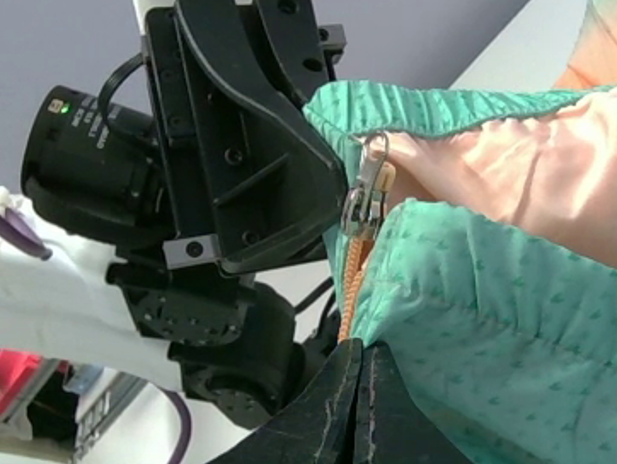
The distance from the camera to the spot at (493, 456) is 0.145 meters.
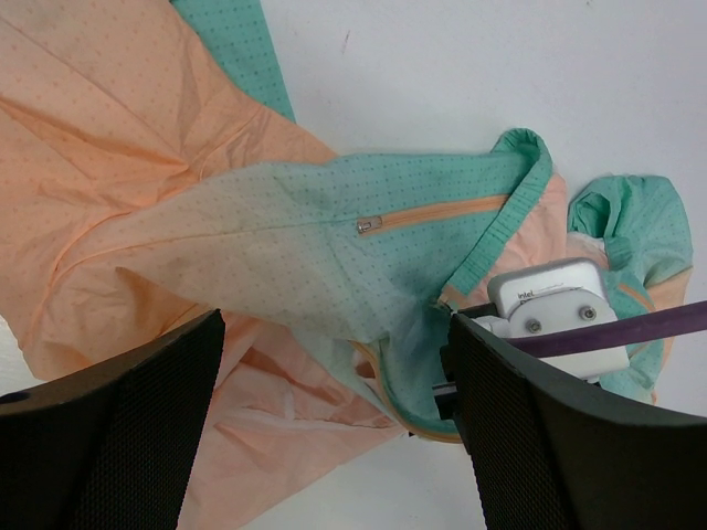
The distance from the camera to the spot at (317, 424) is 0.325 meters.
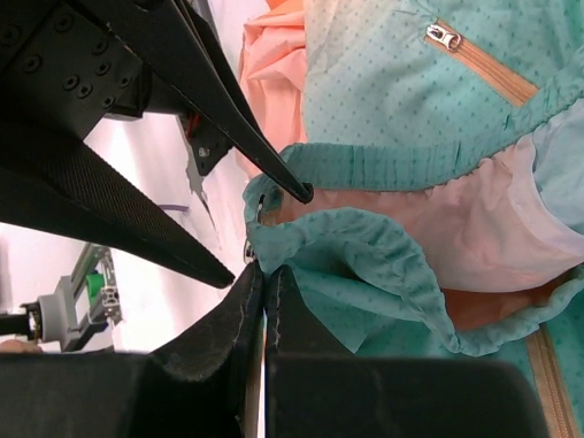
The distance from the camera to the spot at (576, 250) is 0.150 meters.
